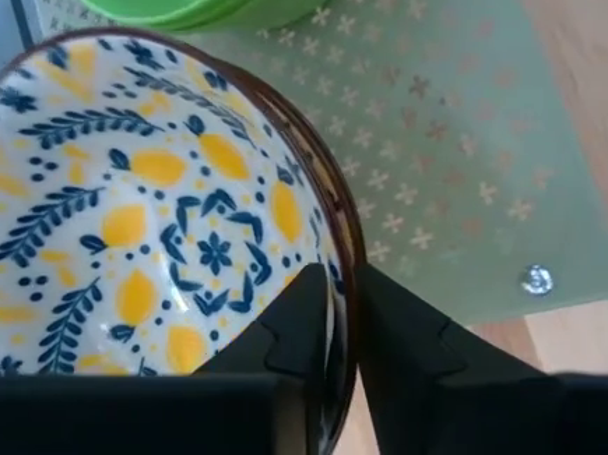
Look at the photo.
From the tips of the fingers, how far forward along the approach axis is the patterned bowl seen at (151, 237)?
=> about 0.041 m
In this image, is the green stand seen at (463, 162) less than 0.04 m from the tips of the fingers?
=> no
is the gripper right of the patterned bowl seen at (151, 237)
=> yes
